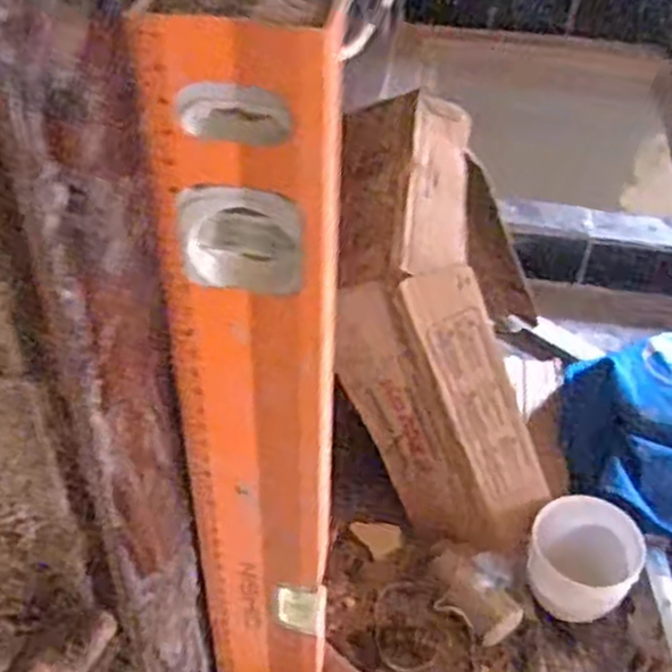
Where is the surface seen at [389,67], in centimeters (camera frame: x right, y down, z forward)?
(9.0, -45.1, 151.9)

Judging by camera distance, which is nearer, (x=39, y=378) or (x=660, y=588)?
(x=39, y=378)

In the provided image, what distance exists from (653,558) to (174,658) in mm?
554

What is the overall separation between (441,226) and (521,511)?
25.8 centimetres

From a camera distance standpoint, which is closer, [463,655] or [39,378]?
[39,378]

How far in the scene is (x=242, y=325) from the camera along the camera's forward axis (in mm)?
321

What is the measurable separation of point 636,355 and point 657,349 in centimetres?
2.9

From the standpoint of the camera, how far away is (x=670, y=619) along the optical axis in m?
0.729

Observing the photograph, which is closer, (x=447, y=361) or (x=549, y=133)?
(x=447, y=361)

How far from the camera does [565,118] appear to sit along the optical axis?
1.672m

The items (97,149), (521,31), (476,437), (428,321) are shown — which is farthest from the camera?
(521,31)

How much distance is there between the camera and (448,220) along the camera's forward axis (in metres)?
0.741

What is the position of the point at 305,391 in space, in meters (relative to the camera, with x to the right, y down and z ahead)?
(-0.012, 0.022, 0.338)

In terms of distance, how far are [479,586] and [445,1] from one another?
1.093 metres

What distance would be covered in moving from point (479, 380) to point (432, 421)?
55 millimetres

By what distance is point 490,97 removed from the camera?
1660 mm

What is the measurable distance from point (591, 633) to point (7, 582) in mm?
607

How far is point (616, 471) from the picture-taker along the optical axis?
2.758 feet

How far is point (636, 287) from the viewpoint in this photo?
1.166 meters

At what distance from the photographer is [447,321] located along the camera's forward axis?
2.244 ft

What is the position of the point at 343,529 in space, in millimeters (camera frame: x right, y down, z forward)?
(8, 190, 856)

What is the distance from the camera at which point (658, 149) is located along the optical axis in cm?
163.3

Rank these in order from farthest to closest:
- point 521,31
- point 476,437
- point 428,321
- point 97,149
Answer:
point 521,31
point 476,437
point 428,321
point 97,149
